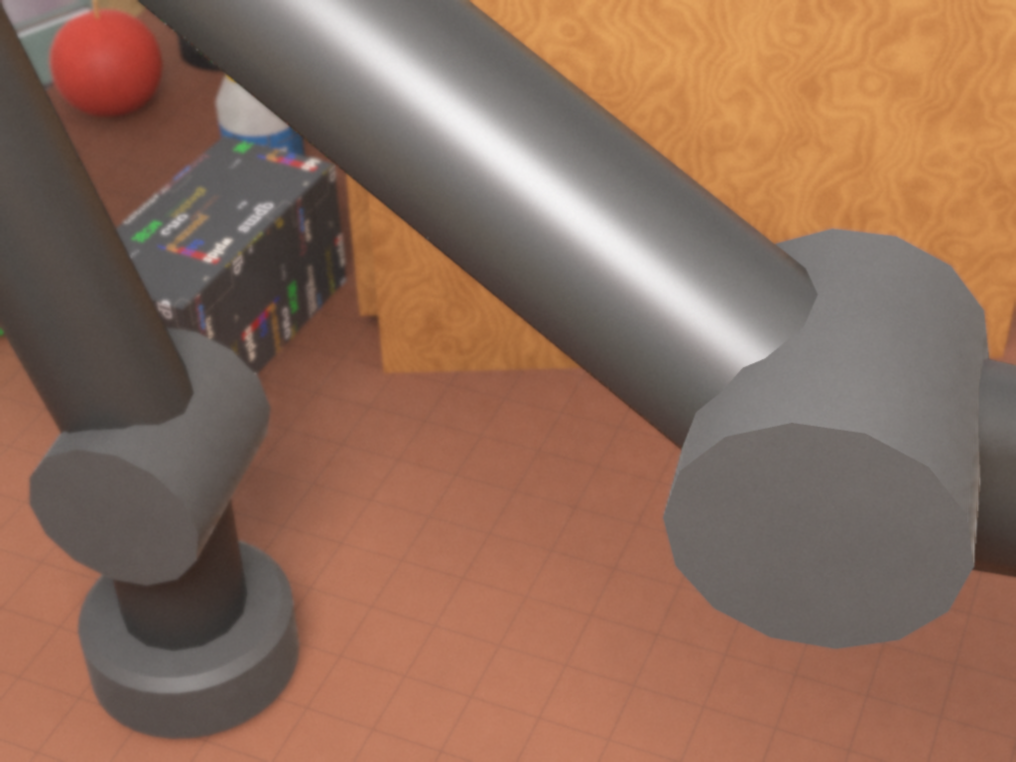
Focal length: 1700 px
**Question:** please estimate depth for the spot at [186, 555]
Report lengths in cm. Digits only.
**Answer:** 59.4

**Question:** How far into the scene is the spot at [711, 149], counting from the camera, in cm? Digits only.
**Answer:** 75.2

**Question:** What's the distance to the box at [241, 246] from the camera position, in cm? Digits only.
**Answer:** 78.9

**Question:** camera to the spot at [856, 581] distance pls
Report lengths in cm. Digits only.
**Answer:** 35.7

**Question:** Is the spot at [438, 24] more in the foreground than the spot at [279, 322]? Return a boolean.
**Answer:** true

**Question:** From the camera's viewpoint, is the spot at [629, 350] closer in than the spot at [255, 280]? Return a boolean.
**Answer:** true

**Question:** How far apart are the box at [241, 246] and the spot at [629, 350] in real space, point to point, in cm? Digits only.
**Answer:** 45.2

